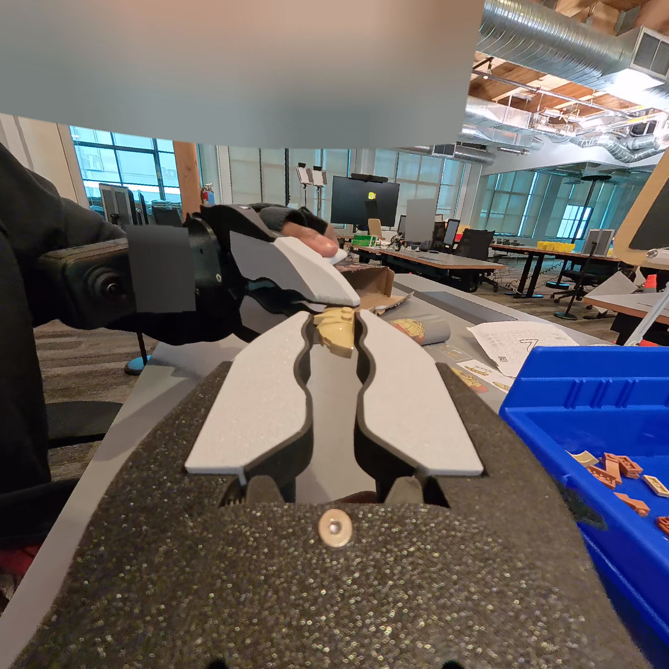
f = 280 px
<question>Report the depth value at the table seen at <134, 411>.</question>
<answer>The camera sees the table seen at <134, 411> at a depth of 27.0 cm.</answer>
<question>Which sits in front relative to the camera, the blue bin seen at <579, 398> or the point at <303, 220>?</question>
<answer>Checking the blue bin seen at <579, 398> against the point at <303, 220>, the one with less depth is the point at <303, 220>.</answer>
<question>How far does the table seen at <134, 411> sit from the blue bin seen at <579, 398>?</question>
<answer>The actual distance between the blue bin seen at <579, 398> and the table seen at <134, 411> is close to 39.0 cm.</answer>
